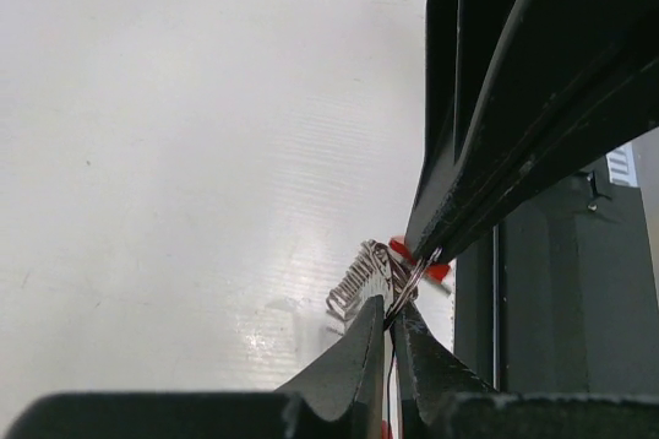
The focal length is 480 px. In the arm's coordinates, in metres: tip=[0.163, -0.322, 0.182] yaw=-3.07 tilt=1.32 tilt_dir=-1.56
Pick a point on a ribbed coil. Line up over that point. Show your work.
Ribbed coil: pixel (360, 280)
Going straight down, the gripper lands at: (328, 391)
Offset right in the image ≈ -0.005 m, ignoring height (the point only appears right of the landing spot because of the viewpoint)
Offset up in the image ≈ 0.018 m
Image right, in the arm's axes = (cos(yaw), sin(yaw)) = (cos(-3.07), sin(-3.07)) = (-0.997, -0.072)
Image up, in the arm's axes = (-sin(yaw), cos(yaw)) = (0.072, -0.997)
Move = offset right * image right + offset up * image up = -0.005 * (-0.997, -0.072) + 0.018 * (0.072, -0.997) = (0.006, -0.018) m
New position = tip + move = (0.163, -0.322) + (0.006, -0.018) = (0.169, -0.340) m
Distance to move = sqrt(0.006^2 + (-0.018)^2) = 0.019 m
Lined up before the move (within 0.02 m)? 0.019 < 0.02, so yes
